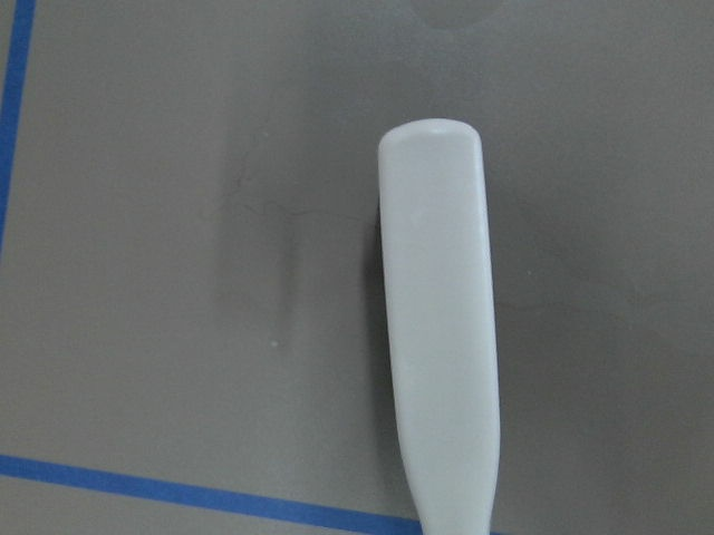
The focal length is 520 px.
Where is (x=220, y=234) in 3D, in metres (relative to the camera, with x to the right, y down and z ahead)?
(-0.066, -0.015, 0.248)

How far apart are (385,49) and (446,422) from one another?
6.66 inches

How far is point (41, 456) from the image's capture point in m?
0.25

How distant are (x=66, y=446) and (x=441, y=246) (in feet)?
0.69

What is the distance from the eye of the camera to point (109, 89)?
24.9cm

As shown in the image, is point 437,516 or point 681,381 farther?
point 681,381

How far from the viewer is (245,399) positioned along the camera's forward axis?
0.816 ft

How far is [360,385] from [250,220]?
9.5cm

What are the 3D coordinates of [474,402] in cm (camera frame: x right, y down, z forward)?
(4.3, 5.0, 18.9)

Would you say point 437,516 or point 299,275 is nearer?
point 437,516

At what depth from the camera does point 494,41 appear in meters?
0.24

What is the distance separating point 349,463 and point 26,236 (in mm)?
193

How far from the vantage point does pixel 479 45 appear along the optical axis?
240mm

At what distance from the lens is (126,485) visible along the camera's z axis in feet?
0.83

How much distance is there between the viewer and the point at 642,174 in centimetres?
23.7

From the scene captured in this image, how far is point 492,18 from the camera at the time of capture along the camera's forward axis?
0.24 meters

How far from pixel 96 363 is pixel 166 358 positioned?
35 mm

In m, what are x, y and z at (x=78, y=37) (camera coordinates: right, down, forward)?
(-0.136, -0.111, 0.250)

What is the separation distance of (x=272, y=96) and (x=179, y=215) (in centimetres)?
7.3

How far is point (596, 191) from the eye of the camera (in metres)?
0.24
